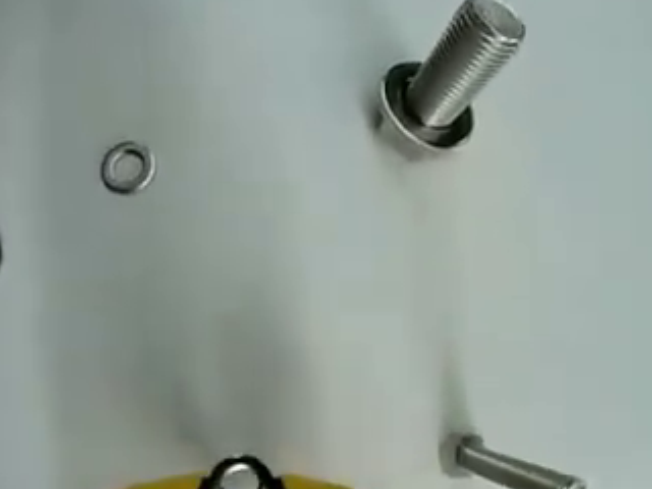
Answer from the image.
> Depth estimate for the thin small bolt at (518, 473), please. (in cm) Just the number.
9.9
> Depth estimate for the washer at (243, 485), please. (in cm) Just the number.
11.5
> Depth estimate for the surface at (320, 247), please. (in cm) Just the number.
14.0
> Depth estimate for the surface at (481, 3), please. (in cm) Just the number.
9.8
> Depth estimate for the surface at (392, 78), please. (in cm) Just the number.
14.4
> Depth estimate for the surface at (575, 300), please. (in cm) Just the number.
16.1
